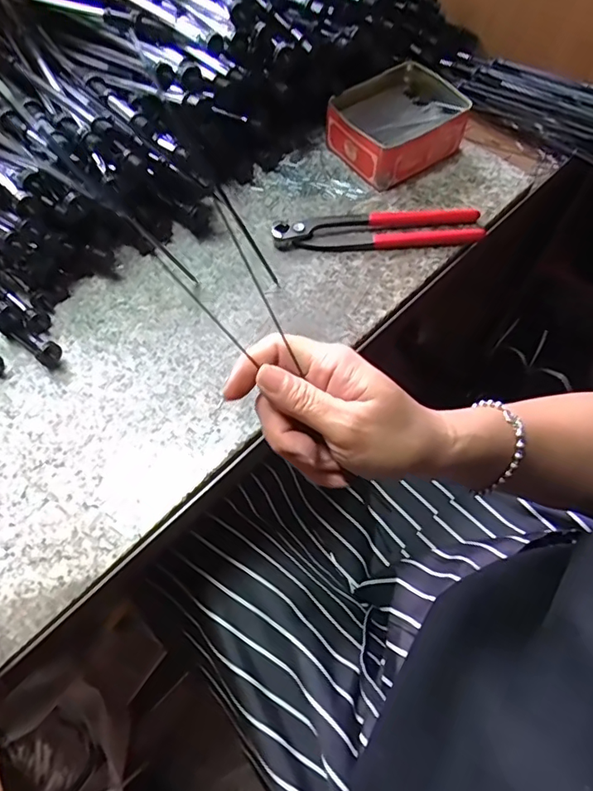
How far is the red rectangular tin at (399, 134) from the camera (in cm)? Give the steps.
Edges: (336, 155), (461, 93)
Actual span across the view: about 14.2 cm
Span in the image = sqrt((461 - 336)^2 + (155 - 93)^2) = 140 px
Focal length: about 520 px
Distance = focal length * actual span / span in the image = 520 * 14.2 / 140 = 52.7 cm
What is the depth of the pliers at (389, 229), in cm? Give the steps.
Edges: (272, 237), (481, 227)
Actual span across the view: about 19.7 cm
Span in the image = sqrt((481 - 272)^2 + (237 - 227)^2) = 209 px
Distance = focal length * actual span / span in the image = 520 * 19.7 / 209 = 49.0 cm
